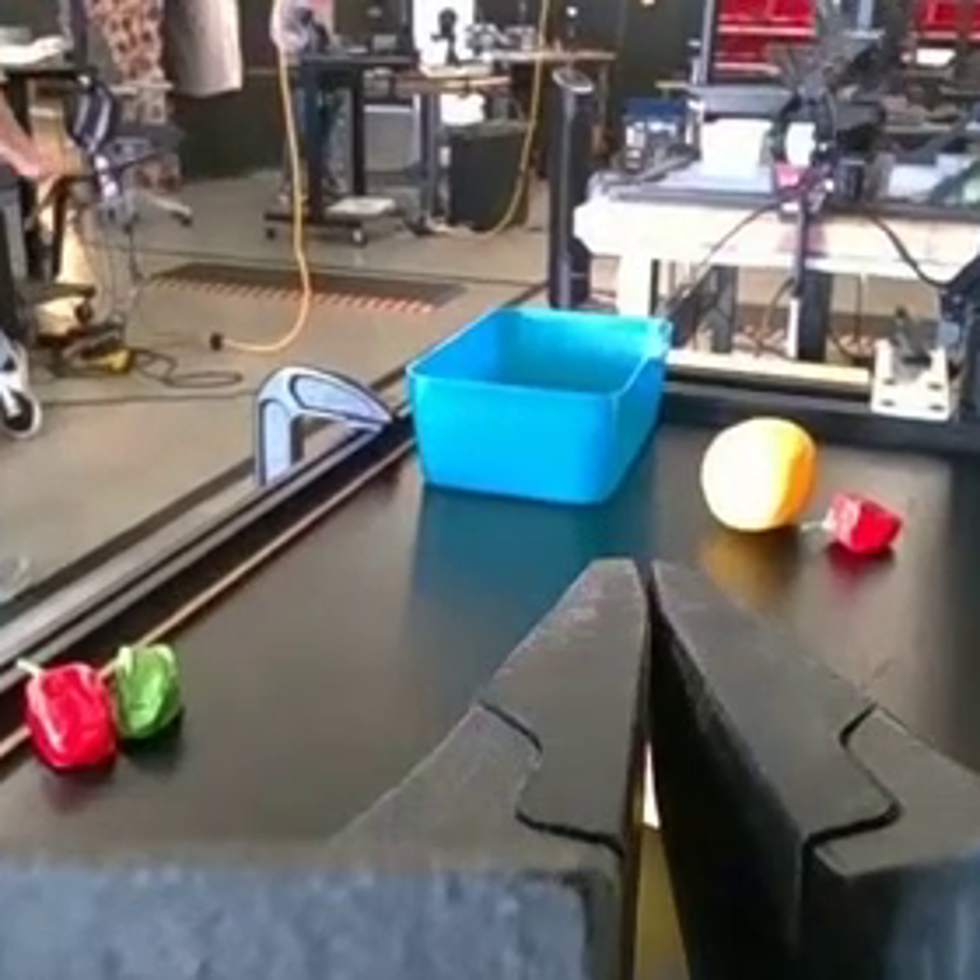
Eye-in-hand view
To be in the horizontal centre of the wrist-camera image, the lemon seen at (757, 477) would need to be nudged to the left.
Horizontal centring requires the small red pepper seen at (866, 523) to move toward the left.
